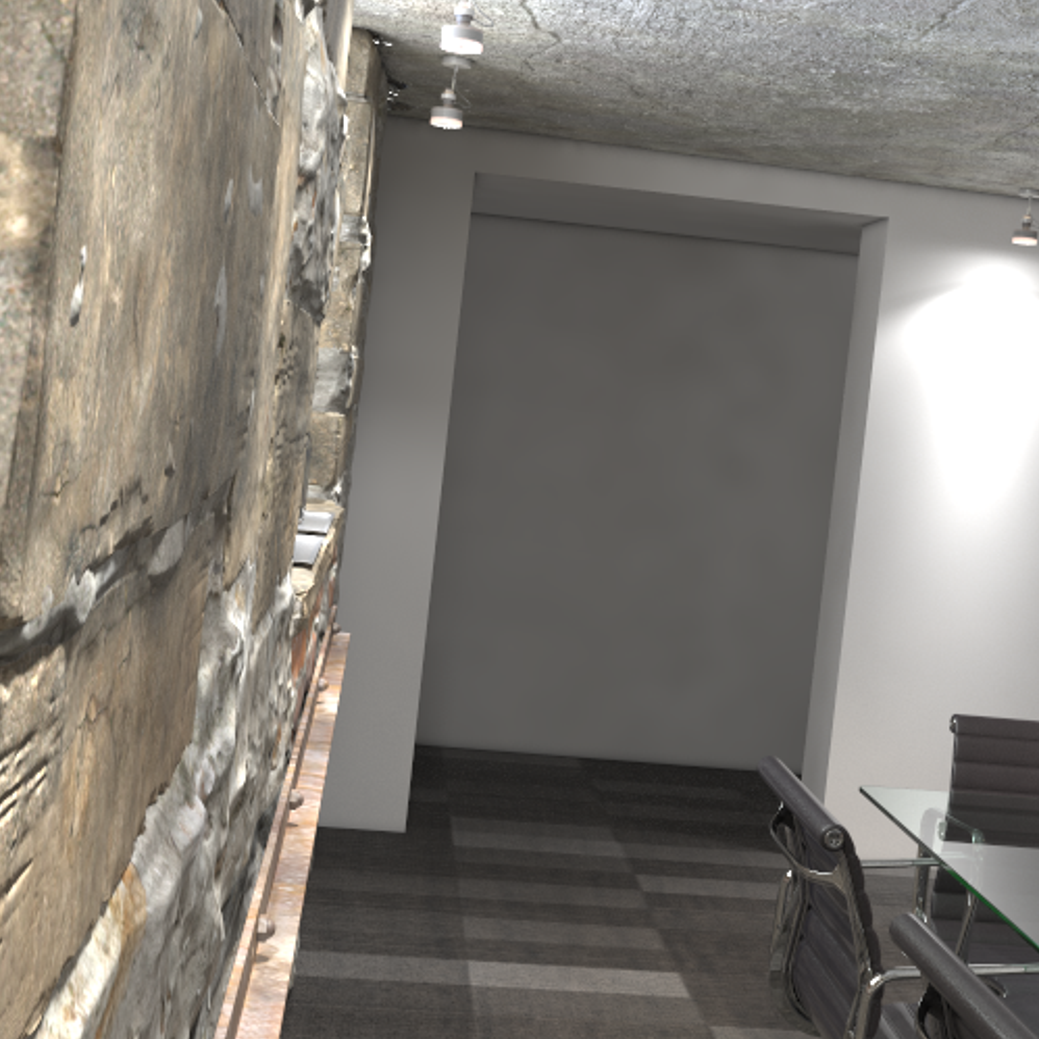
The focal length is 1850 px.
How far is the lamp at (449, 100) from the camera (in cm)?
442.0
